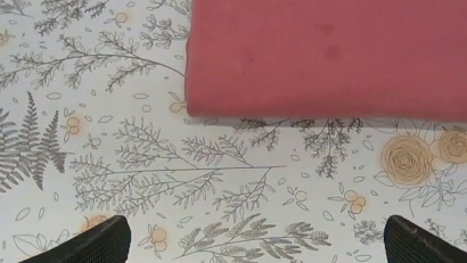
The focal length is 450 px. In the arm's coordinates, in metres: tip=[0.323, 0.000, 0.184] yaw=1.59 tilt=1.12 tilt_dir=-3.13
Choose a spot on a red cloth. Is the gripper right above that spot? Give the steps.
Red cloth: at (346, 3)
Going straight down, the gripper lands at: (254, 257)
Offset right in the picture ~ 0.068 m
Offset up in the picture ~ 0.183 m
Picture right, in the arm's axes = (cos(yaw), sin(yaw)) = (cos(1.59), sin(1.59)) = (-0.019, 1.000)
Picture up, in the arm's axes = (-sin(yaw), cos(yaw)) = (-1.000, -0.019)
Move = offset right * picture right + offset up * picture up = 0.068 * (-0.019, 1.000) + 0.183 * (-1.000, -0.019) = (-0.184, 0.065) m
New position = tip + move = (0.323, 0.000) + (-0.184, 0.065) = (0.139, 0.065) m
Length of the move = sqrt((-0.184)**2 + 0.065**2) = 0.195 m
Lined up (within 0.02 m)? 0.195 >= 0.02, so no
